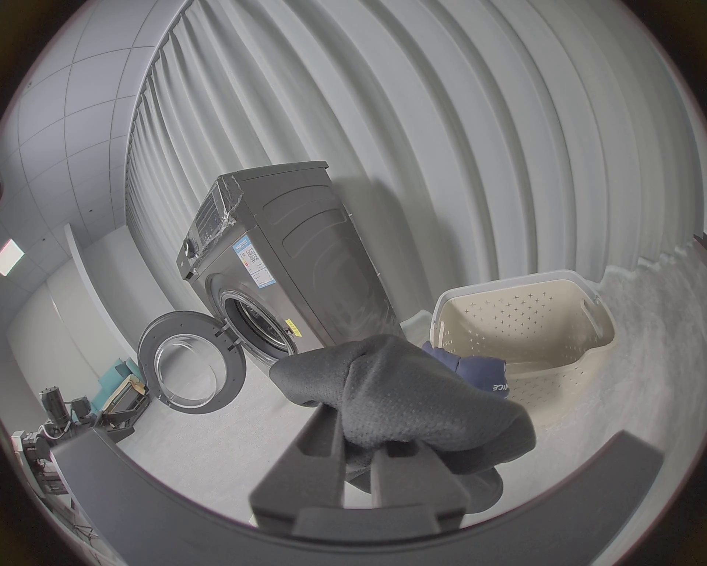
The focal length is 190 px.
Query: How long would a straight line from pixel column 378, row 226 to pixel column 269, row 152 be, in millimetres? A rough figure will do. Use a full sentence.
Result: The estimated distance from pixel column 269, row 152 to pixel column 378, row 226 is 642 mm.
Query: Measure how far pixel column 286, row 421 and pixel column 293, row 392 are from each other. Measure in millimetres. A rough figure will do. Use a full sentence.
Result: Pixel column 286, row 421 and pixel column 293, row 392 are 928 mm apart.
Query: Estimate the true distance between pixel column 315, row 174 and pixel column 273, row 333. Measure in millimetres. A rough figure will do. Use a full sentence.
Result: The segment joining pixel column 315, row 174 and pixel column 273, row 333 has a length of 646 mm.
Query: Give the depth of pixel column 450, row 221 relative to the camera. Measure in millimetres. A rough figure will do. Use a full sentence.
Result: From where the picture was taken, pixel column 450, row 221 is about 704 mm away.
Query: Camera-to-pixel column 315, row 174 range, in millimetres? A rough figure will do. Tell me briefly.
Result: The depth of pixel column 315, row 174 is 530 mm.
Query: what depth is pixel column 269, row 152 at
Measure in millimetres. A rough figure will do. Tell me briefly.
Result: Pixel column 269, row 152 is at a depth of 767 mm.
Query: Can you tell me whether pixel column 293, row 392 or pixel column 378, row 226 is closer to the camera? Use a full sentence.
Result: Of pixel column 293, row 392 and pixel column 378, row 226, the one in front from the camera's view is pixel column 293, row 392.
